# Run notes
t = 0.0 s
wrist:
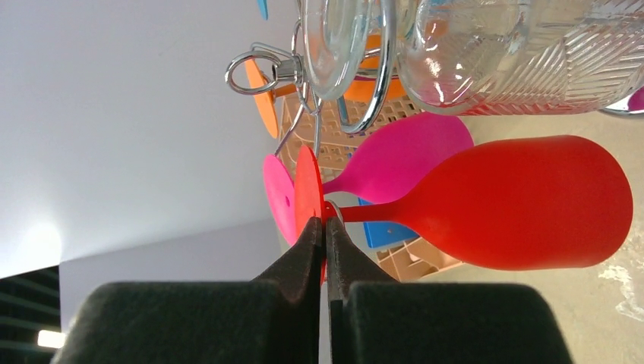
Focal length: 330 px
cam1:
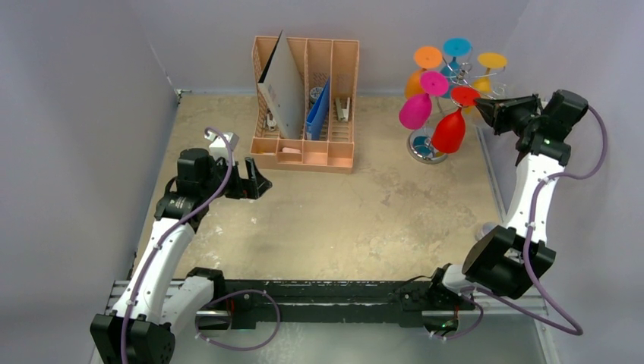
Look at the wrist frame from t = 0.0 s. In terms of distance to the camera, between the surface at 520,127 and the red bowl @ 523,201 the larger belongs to the surface at 520,127.
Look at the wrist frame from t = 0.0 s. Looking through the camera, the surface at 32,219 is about 68.8 centimeters away.
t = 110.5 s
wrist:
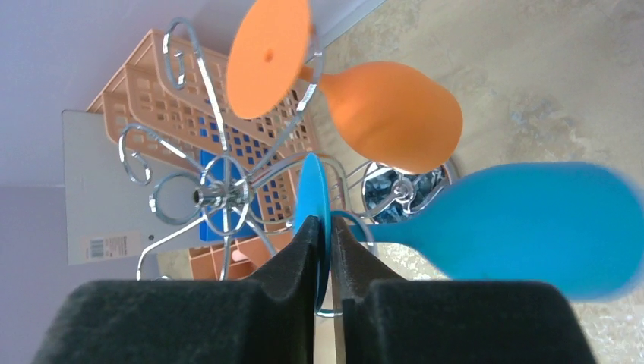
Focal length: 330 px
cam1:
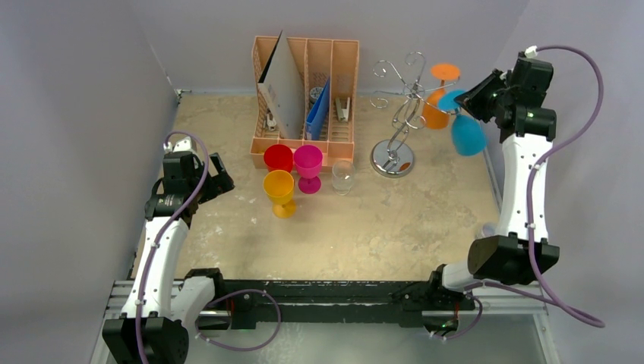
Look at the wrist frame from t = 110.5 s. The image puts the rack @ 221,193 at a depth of 22.2 centimeters.
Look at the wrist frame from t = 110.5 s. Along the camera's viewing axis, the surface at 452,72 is 44.8 centimeters out.
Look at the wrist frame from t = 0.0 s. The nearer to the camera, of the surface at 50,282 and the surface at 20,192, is the surface at 20,192.
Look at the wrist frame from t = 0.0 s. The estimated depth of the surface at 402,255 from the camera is 69.7 centimeters.
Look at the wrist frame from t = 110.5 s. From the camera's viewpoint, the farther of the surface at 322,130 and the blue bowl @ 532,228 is the surface at 322,130.
